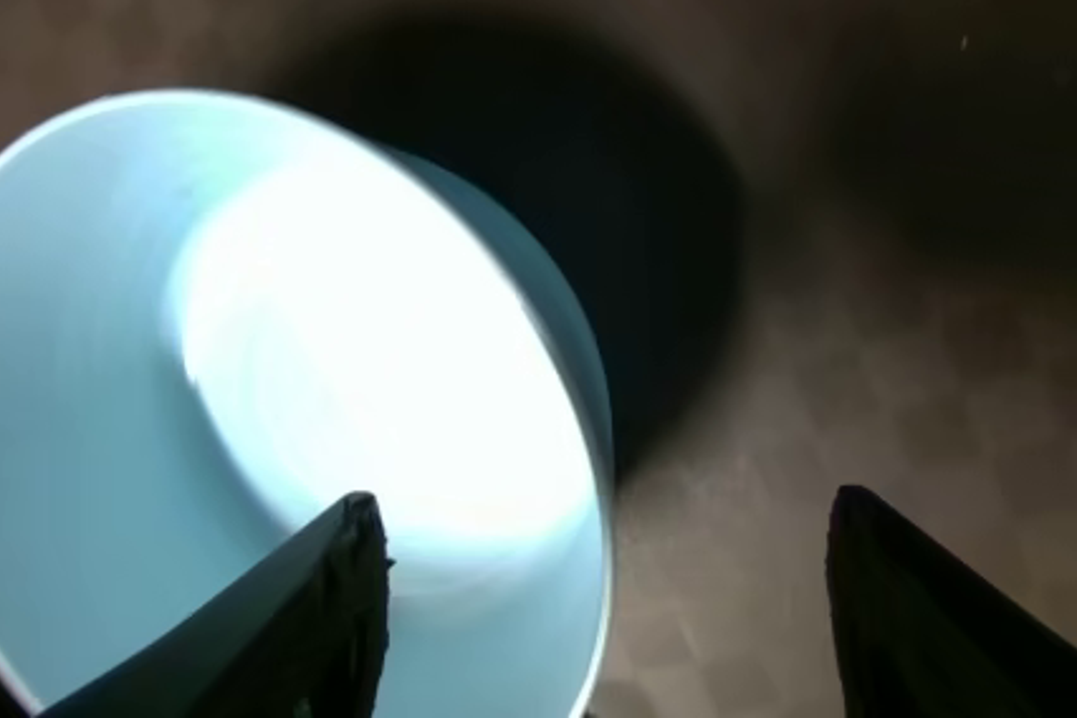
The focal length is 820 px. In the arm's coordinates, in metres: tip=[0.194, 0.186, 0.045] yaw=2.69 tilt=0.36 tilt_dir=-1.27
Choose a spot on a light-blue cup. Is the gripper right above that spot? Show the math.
Light-blue cup: at (246, 327)
Spot straight below the gripper: (668, 402)
Gap right in the image ≈ -0.088 m
Gap up in the image ≈ 0.009 m
Image right, in the arm's axes = (cos(yaw), sin(yaw)) = (cos(2.69), sin(2.69)) = (-0.900, 0.436)
Image up, in the arm's axes = (-sin(yaw), cos(yaw)) = (-0.436, -0.900)
Move = gap right × image right + gap up × image up = -0.088 × (-0.900, 0.436) + 0.009 × (-0.436, -0.900) = (0.075, -0.046) m
Goal = tip + move = (0.194, 0.186) + (0.075, -0.046) = (0.269, 0.140) m
Length of the move = √(0.075² + (-0.046)²) = 0.088 m
Lined up (within 0.02 m)? 0.088 ≥ 0.02, so no
